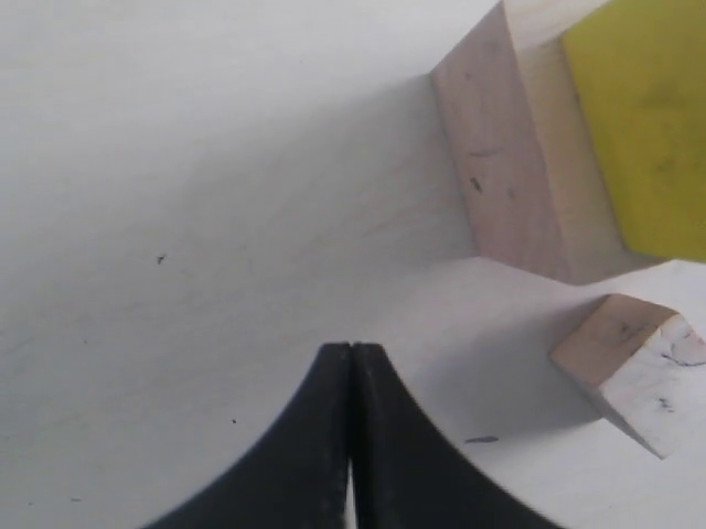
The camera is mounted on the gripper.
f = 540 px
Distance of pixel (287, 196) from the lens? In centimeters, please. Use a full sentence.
Looking through the camera, pixel (287, 196) is about 21.4 centimeters away.
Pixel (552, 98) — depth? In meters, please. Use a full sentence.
Looking through the camera, pixel (552, 98) is about 0.142 meters away.
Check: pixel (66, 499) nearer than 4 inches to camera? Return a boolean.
false
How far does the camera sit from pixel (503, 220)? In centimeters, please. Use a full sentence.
From the viewpoint of this photo, pixel (503, 220) is 18.4 centimeters away.
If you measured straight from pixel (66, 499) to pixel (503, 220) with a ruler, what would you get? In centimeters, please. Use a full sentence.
Measured point to point, pixel (66, 499) and pixel (503, 220) are 19.8 centimeters apart.
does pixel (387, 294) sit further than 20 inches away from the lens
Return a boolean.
false
